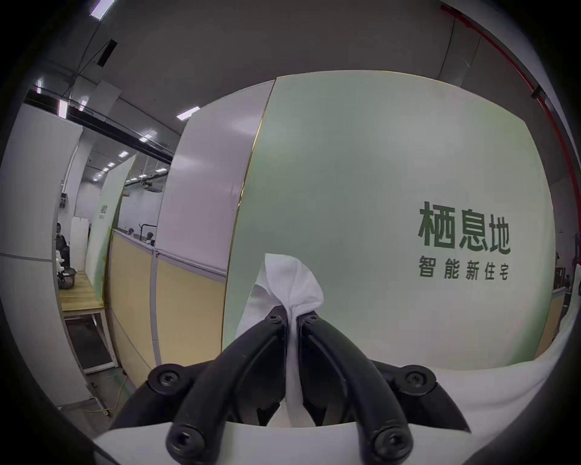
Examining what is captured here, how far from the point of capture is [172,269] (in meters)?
0.483

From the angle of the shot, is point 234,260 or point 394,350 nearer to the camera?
point 394,350

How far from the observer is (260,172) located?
1.355 ft

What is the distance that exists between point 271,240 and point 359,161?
0.261 m

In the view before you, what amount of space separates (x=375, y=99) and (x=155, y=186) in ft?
22.881

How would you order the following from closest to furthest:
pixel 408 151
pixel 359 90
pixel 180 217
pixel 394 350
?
pixel 394 350 < pixel 408 151 < pixel 359 90 < pixel 180 217

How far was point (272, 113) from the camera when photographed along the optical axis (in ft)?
1.442

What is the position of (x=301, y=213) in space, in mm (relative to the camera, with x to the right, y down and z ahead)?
(23, -42, 362)

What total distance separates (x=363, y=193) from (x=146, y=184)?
23.649ft

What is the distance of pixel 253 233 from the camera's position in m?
0.391

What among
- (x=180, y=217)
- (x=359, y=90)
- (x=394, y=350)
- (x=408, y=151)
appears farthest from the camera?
(x=180, y=217)

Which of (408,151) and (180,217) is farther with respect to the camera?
(180,217)

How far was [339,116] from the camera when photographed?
37.0 cm

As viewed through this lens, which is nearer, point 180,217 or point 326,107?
point 326,107

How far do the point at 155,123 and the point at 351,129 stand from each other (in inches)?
291.53

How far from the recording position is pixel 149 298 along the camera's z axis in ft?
1.725

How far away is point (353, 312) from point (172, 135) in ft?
25.230

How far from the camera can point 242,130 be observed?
47.2cm

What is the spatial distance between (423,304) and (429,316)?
34 millimetres

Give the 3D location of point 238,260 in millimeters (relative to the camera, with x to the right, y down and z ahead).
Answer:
(-123, 66, 393)

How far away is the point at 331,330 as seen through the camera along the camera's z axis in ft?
0.255

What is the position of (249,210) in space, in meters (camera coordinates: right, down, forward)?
(-0.099, -0.054, 0.405)

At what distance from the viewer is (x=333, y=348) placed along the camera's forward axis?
0.063 m
